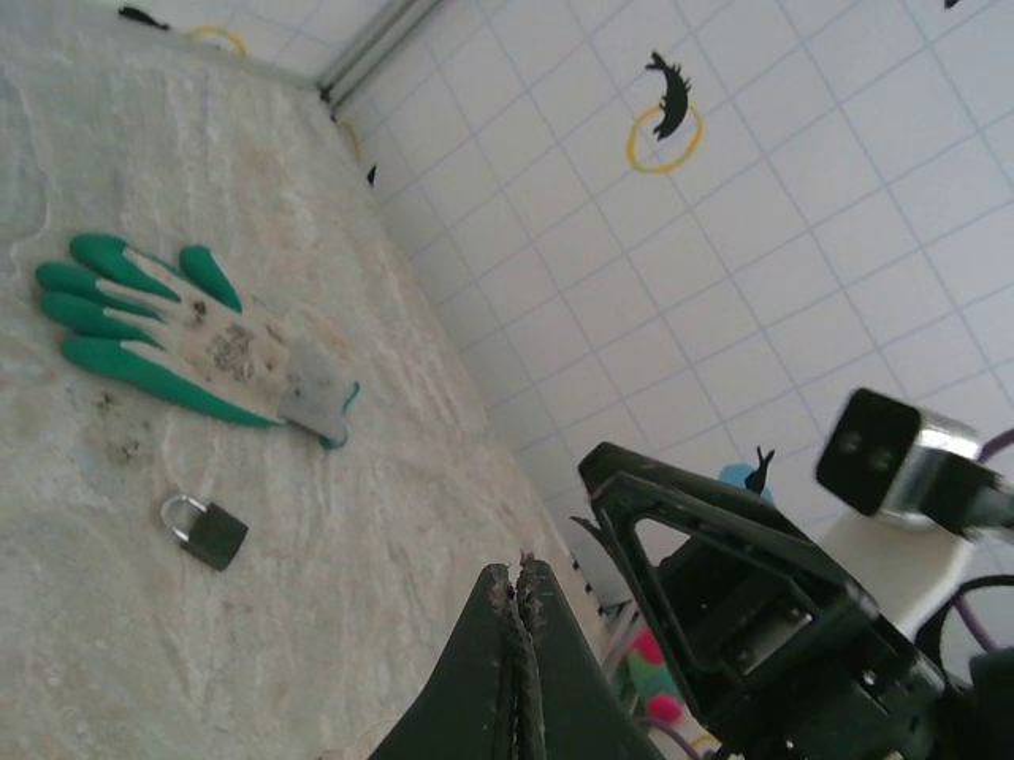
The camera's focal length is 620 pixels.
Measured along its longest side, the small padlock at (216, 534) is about 5.0 cm.
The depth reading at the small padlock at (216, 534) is 36.6 cm.
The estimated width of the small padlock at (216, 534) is 3.0 cm.
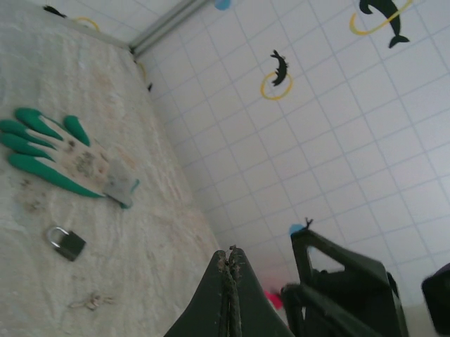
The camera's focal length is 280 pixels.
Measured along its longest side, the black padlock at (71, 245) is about 5.0 cm.
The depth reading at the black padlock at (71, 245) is 36.7 cm.
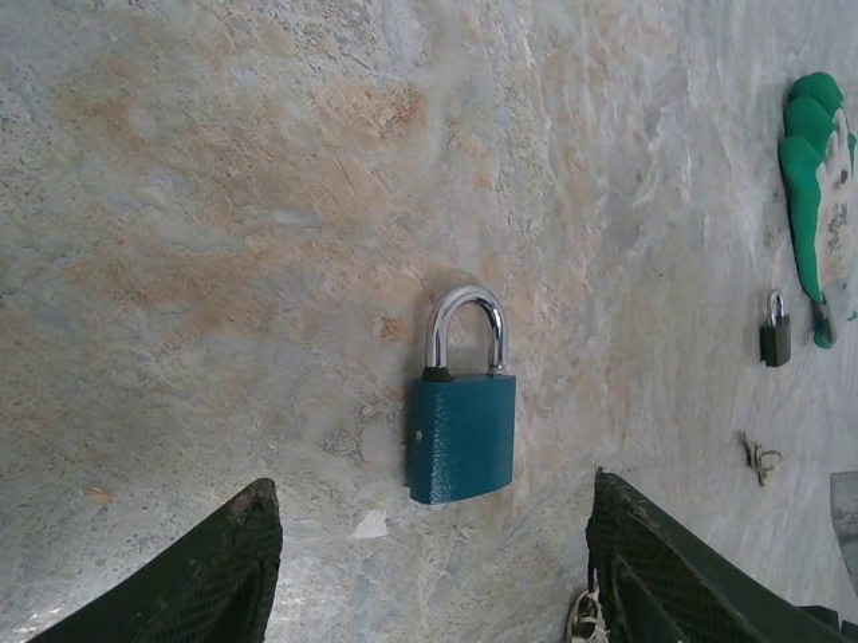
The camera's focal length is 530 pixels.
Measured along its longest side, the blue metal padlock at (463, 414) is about 6.2 cm.
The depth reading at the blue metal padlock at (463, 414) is 15.0 cm.
